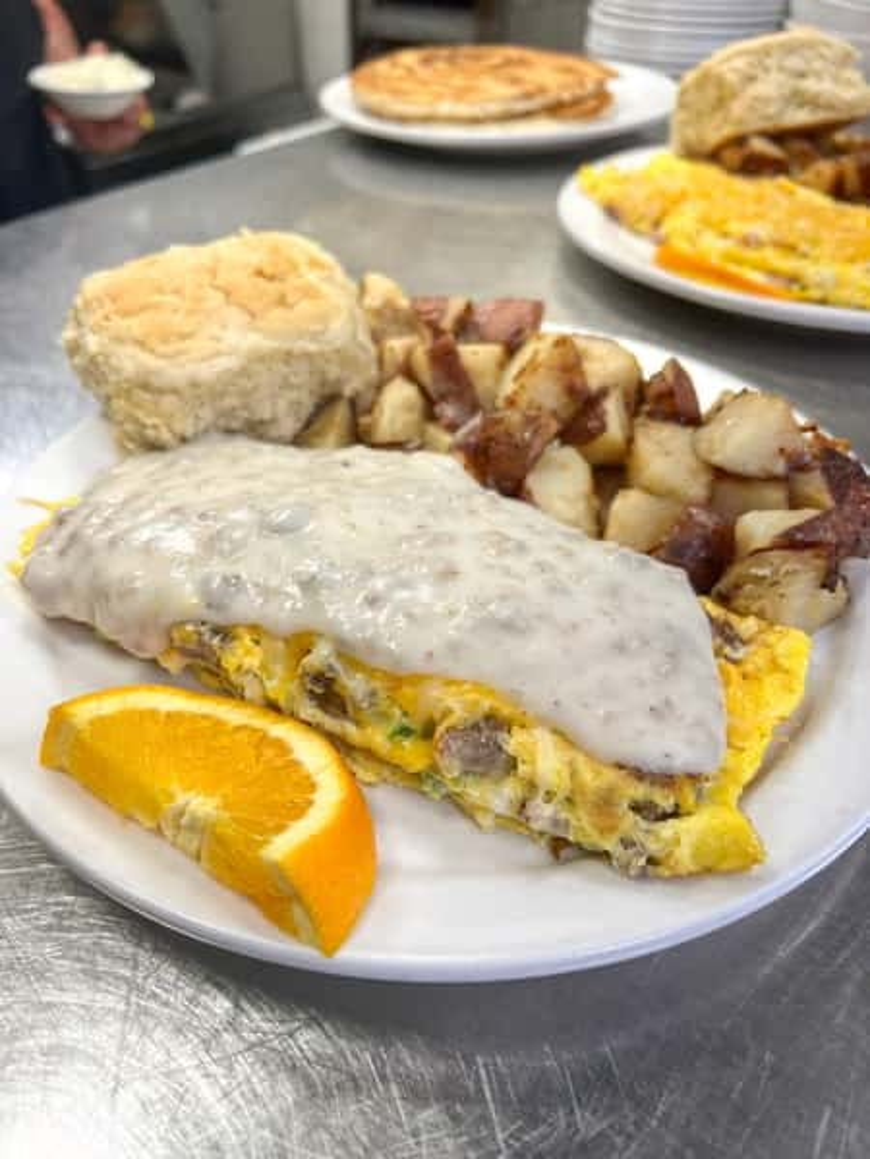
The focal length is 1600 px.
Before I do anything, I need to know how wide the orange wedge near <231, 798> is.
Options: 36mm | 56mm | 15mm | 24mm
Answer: 36mm
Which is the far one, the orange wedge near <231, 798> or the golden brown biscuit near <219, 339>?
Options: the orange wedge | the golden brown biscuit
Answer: the golden brown biscuit
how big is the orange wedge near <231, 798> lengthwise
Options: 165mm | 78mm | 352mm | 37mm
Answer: 78mm
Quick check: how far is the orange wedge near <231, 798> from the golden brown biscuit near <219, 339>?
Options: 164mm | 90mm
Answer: 164mm
